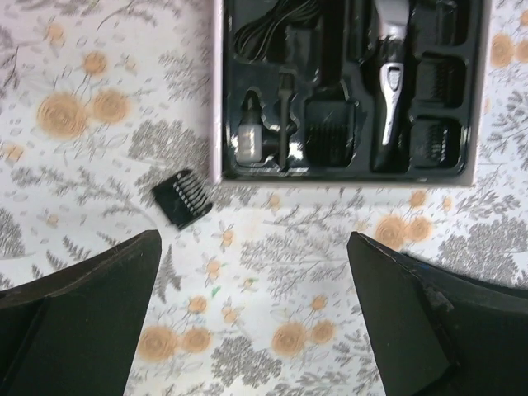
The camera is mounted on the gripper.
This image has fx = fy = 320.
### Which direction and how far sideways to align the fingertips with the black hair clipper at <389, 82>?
12.6 cm to the right.

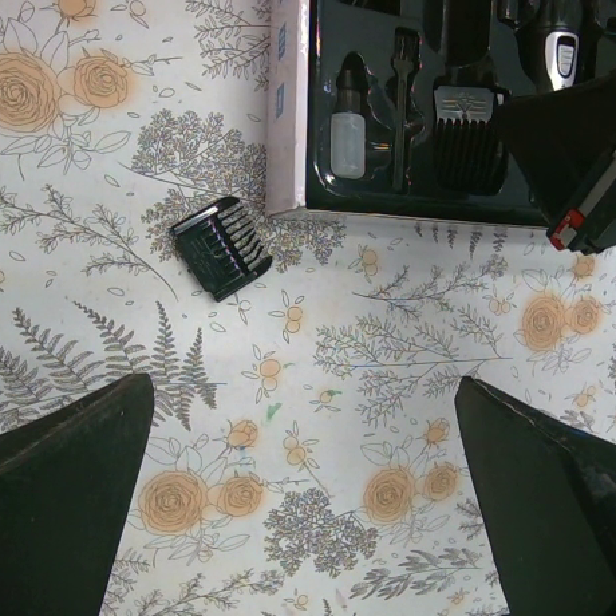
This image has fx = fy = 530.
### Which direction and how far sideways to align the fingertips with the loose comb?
4.8 cm to the left.

